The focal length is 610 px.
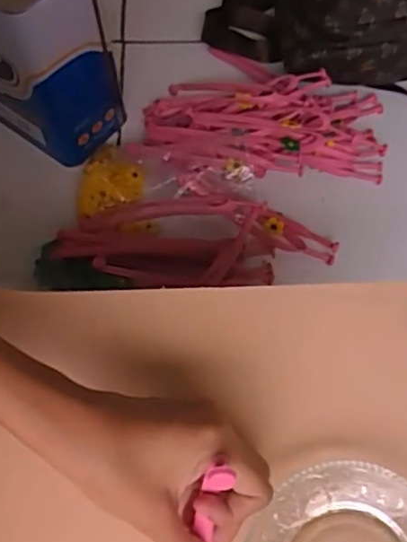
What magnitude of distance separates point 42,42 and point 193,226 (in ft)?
0.758

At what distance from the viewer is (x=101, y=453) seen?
0.969ft

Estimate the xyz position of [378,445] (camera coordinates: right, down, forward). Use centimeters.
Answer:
(10.3, 10.1, 35.5)

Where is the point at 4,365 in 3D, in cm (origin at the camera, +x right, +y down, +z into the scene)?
(-9.1, 4.2, 29.2)

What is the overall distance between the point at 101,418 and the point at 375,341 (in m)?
0.173

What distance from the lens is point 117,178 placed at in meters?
0.688

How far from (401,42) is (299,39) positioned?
0.383 ft

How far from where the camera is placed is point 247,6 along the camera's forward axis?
0.771 metres

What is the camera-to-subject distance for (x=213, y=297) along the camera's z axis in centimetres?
39.1

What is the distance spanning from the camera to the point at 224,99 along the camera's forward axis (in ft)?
2.269

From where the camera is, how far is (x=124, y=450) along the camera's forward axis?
29.6 centimetres

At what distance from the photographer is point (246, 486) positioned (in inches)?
12.22

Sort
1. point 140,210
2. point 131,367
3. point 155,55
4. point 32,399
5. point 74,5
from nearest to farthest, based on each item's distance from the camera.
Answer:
1. point 32,399
2. point 131,367
3. point 74,5
4. point 140,210
5. point 155,55

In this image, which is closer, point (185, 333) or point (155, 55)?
point (185, 333)

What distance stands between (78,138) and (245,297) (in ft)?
1.220

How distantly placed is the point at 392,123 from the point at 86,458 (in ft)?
1.920

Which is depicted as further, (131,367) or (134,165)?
(134,165)

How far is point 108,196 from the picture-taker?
2.209 ft

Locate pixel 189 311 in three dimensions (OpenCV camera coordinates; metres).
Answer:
(-0.008, 0.024, 0.387)

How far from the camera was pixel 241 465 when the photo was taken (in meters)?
0.308

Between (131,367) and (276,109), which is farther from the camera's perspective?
(276,109)

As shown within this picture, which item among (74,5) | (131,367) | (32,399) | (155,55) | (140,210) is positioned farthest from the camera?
(155,55)

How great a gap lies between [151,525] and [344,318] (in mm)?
166
